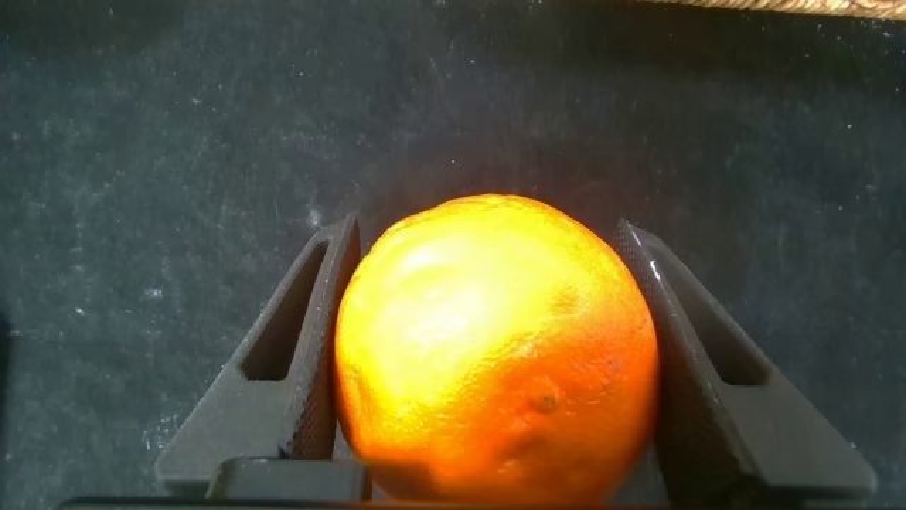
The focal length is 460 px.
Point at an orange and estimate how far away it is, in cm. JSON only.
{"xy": [499, 344], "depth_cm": 7.5}
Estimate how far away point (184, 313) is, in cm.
13.5
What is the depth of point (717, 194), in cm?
14.0
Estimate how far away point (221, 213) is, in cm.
13.4
